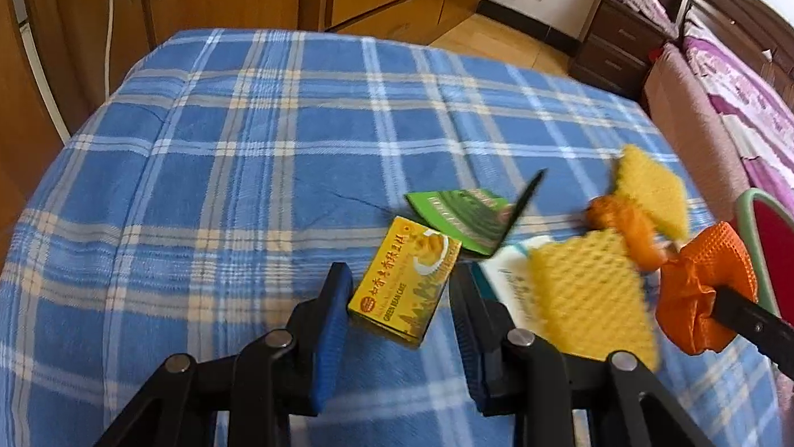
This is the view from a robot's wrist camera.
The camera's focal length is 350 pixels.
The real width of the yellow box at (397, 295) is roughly 2.5 cm.
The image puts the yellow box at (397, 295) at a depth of 10.8 cm.
